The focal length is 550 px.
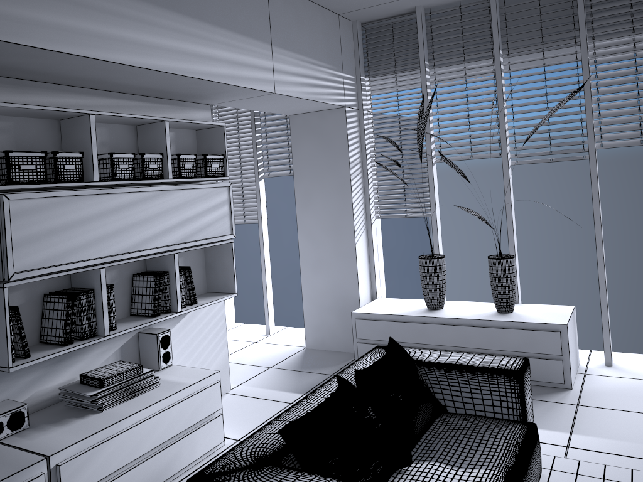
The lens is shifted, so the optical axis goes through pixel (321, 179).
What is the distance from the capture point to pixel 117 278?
3.42 metres

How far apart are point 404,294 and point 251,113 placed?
1159 centimetres

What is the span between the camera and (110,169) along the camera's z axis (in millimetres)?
3116

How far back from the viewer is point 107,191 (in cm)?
304

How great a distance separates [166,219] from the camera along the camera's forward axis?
342cm

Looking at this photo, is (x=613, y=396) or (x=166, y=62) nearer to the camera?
(x=166, y=62)

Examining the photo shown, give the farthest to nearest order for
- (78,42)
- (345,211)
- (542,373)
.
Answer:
(345,211) → (542,373) → (78,42)

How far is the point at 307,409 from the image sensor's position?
2.46 meters

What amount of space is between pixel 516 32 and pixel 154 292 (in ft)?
11.4

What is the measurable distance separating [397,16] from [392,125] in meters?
1.01

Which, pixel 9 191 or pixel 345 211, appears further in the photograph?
pixel 345 211

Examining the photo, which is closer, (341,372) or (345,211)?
(341,372)

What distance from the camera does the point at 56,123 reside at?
10.3 ft

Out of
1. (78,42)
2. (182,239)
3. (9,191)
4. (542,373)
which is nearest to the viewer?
(78,42)

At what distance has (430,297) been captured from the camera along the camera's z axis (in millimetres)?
4505

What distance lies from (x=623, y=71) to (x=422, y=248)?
13305 mm

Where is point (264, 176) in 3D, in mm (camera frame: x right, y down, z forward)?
(-615, -30, 5921)

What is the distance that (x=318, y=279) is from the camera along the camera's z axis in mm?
5166

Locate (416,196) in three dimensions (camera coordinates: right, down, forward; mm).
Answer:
(872, 153, 5071)

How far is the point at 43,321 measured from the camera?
2941mm

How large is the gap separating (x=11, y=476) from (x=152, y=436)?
0.73 m

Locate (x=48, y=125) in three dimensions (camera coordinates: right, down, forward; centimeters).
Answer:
(-152, -30, 308)

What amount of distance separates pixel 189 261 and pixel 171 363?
0.74 metres
